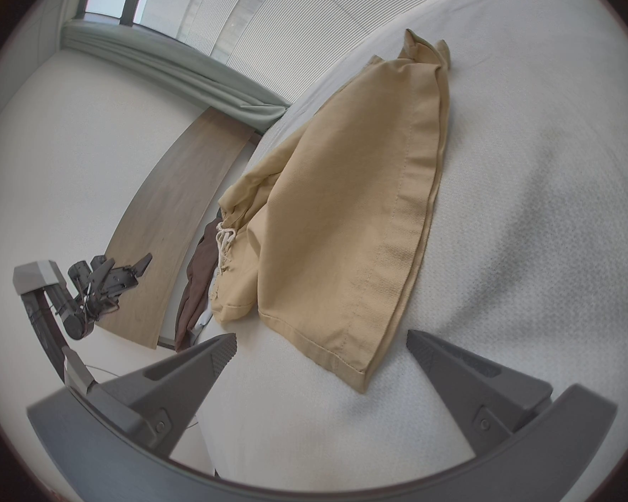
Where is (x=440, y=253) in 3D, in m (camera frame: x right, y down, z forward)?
(0.055, 0.001, 0.070)

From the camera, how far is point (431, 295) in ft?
0.22

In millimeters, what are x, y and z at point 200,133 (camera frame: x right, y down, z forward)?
(-737, -739, 936)

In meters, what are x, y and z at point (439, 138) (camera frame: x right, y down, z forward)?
(0.070, -0.063, 0.080)

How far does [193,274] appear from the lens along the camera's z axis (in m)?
0.50

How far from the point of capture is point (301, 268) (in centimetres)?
13.1

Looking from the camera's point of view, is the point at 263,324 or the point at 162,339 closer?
the point at 263,324

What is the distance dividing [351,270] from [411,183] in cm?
6.0

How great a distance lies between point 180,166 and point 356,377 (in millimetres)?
1228

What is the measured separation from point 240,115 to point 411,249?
1.37m

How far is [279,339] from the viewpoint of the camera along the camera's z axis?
0.14 meters

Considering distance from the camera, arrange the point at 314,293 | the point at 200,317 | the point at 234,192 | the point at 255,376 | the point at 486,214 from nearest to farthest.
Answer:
the point at 486,214 → the point at 314,293 → the point at 255,376 → the point at 234,192 → the point at 200,317

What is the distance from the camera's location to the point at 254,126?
1.09 m

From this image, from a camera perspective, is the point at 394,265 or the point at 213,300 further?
the point at 213,300

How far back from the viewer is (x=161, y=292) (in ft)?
2.34

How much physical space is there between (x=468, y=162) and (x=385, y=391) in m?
0.12

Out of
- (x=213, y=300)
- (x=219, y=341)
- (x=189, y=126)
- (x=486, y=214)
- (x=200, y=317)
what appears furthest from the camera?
(x=189, y=126)

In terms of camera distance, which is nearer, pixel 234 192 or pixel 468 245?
pixel 468 245

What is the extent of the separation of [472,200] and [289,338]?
0.14 meters

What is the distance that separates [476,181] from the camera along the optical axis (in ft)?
0.21

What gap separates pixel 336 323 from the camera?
0.10 metres

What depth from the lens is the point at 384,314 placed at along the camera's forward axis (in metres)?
0.08

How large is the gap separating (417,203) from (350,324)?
0.07 metres
